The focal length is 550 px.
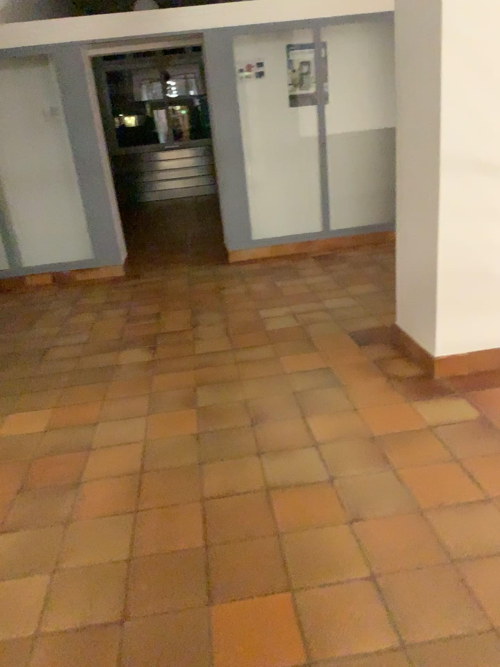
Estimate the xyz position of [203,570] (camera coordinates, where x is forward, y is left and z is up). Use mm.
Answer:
(1774, 147, -787)

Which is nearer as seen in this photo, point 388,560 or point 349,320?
point 388,560

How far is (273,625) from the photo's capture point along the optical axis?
5.11 feet

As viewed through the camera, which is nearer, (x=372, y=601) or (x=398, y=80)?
(x=372, y=601)

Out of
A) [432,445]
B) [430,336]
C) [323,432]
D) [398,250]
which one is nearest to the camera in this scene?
[432,445]

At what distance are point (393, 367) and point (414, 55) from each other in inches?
60.5

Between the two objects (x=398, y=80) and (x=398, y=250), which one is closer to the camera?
(x=398, y=80)

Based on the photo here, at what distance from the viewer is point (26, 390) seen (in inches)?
127

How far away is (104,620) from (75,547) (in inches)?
14.5

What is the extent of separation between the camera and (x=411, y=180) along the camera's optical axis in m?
2.82

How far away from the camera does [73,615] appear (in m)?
1.66

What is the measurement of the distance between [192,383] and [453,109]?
1.89 m

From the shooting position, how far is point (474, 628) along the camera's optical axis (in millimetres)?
1486

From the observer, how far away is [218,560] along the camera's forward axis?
5.94ft

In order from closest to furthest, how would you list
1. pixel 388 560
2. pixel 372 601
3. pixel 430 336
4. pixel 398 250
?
pixel 372 601 → pixel 388 560 → pixel 430 336 → pixel 398 250

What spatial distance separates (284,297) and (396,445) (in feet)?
7.35

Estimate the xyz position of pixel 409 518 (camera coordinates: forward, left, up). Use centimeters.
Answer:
(190, -55, -66)

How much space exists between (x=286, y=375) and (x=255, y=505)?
1105mm

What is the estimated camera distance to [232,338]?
3670mm

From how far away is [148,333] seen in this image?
155 inches

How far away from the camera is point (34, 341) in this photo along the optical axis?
4008mm

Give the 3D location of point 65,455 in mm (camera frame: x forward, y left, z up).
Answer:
(2510, 837, -591)

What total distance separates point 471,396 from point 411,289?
718 millimetres
